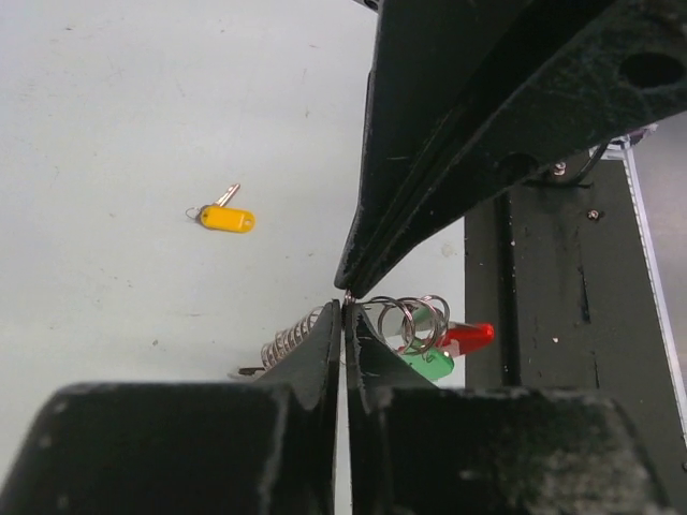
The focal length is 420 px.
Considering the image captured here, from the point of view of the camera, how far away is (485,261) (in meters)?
0.372

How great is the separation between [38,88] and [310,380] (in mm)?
534

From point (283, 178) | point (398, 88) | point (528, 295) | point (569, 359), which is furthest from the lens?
point (283, 178)

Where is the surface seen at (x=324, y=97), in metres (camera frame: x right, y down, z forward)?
(-0.024, -0.176, 0.450)

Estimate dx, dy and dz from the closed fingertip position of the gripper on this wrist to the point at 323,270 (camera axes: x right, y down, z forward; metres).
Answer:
(-0.019, -0.009, 0.214)

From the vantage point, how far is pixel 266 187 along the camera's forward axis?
399 mm

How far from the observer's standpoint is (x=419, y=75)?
8.5 cm

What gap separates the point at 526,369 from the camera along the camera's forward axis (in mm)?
324

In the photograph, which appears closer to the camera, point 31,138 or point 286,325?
point 286,325

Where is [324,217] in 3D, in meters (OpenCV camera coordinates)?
(-0.021, -0.040, 0.386)

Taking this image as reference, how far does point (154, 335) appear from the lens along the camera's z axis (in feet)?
1.100

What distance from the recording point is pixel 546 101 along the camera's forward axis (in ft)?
0.243

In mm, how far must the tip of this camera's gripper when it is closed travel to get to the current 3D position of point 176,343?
232

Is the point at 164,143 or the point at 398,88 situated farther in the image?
the point at 164,143

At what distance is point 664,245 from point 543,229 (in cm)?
11.1

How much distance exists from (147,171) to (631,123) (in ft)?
1.370

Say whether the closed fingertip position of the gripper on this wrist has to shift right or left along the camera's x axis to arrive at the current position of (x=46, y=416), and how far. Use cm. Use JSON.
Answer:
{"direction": "left", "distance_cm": 2.2}

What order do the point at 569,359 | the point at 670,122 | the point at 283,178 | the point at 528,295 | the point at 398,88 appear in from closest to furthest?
1. the point at 398,88
2. the point at 569,359
3. the point at 528,295
4. the point at 283,178
5. the point at 670,122

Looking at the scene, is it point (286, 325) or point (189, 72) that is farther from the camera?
point (189, 72)

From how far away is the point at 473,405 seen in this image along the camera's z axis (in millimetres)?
34

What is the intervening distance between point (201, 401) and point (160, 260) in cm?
36.4

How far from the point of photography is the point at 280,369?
0.086 meters

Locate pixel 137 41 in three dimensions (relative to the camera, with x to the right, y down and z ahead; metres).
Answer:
(-0.243, -0.255, 0.482)

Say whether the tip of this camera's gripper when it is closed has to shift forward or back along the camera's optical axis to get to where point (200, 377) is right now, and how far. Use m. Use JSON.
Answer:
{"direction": "forward", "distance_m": 0.173}

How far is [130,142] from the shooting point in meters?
0.419

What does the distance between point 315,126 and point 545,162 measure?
1.235 feet

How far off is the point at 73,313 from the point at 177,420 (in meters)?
0.375
